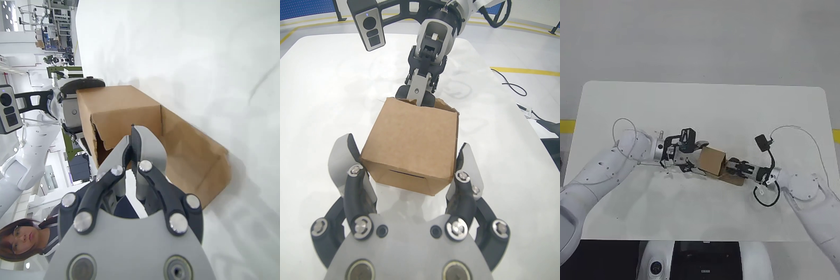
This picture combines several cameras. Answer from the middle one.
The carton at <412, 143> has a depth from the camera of 4 in.
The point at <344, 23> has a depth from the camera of 78 in.
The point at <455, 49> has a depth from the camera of 16 in.
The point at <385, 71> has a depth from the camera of 12 in.
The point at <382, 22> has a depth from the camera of 7 in.
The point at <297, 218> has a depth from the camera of 5 in.
